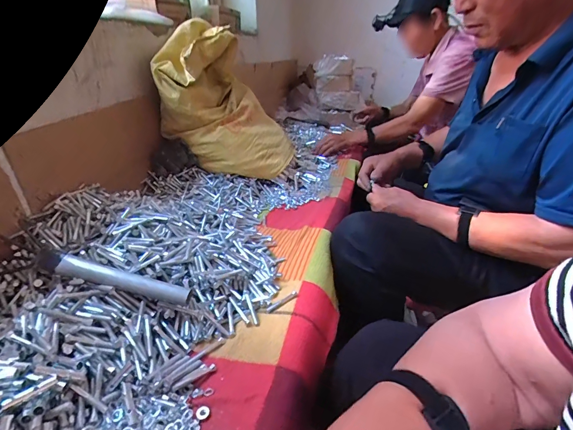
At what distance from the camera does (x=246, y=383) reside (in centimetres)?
40.1

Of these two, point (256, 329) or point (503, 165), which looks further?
point (503, 165)

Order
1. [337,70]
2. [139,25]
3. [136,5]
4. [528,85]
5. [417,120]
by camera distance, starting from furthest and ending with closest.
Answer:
[337,70] → [417,120] → [136,5] → [139,25] → [528,85]

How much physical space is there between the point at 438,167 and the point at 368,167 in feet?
0.567

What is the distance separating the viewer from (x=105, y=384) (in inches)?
14.89

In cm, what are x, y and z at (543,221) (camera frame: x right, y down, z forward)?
(43.8, 1.1, 57.1)

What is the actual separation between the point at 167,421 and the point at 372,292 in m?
0.436

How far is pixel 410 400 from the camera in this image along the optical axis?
0.852ft

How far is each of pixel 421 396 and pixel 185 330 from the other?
32.7cm

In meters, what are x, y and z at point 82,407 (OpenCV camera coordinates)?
(-0.213, 0.200, 0.349)

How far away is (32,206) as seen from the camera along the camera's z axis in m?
0.577

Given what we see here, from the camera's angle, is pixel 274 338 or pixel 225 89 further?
pixel 225 89

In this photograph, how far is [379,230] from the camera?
66.1 cm

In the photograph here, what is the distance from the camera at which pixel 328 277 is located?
0.621 m

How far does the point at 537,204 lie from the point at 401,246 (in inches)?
9.37

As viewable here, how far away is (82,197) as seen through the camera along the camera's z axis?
2.029 feet

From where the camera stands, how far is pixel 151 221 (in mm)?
588

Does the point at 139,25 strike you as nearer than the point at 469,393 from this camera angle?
No

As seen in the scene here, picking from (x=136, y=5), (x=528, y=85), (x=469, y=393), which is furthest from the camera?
(x=136, y=5)

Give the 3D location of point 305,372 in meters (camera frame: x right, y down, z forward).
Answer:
(0.024, 0.205, 0.435)

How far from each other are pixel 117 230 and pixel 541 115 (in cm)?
72.0

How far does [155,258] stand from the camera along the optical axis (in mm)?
512

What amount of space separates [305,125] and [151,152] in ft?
3.222
